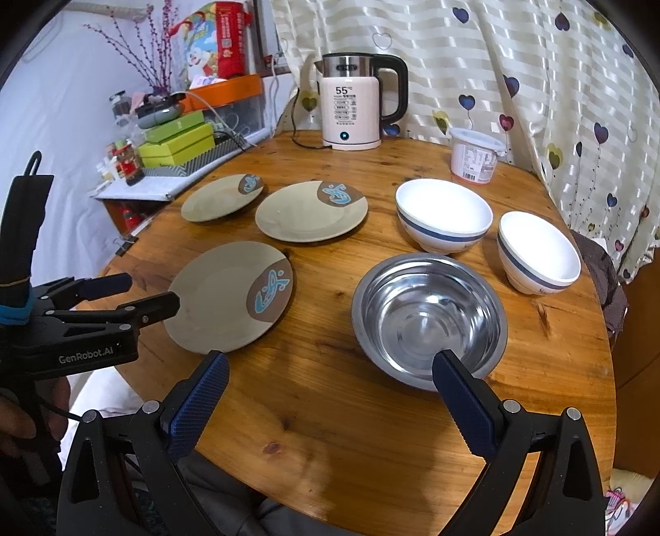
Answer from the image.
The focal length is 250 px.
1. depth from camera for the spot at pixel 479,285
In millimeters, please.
Depth: 199 mm.
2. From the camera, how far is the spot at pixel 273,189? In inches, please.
I'd say 16.3 in.
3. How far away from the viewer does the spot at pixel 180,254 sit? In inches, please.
Roughly 12.6 in.
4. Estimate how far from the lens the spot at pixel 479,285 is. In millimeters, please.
199 mm or so.
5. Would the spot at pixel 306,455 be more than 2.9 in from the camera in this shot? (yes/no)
yes
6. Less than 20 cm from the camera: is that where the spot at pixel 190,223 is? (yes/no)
no
